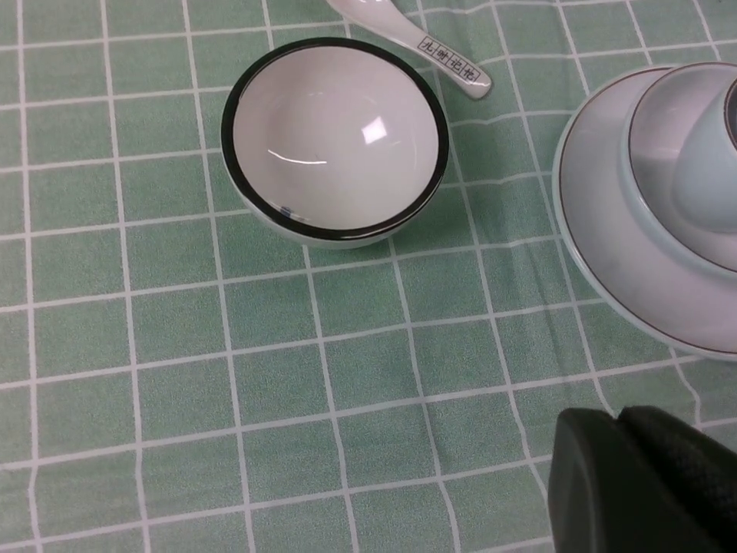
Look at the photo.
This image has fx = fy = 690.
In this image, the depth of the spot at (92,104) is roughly 0.389m.
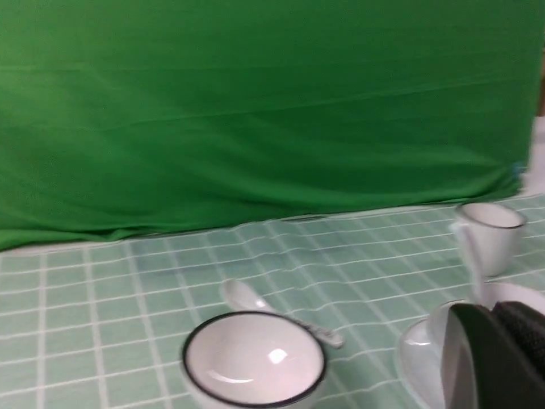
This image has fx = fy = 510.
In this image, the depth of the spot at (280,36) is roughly 0.656m.
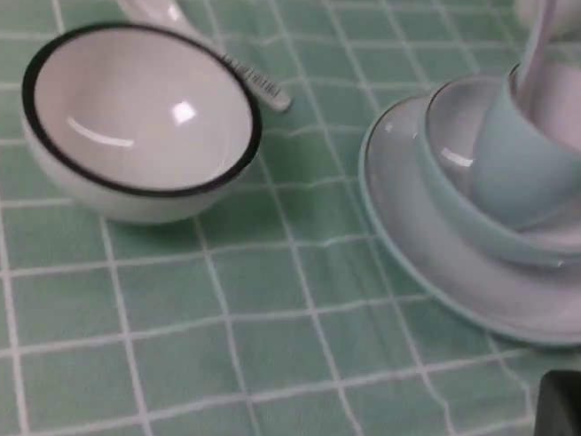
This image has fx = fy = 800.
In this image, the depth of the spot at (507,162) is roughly 0.420m.
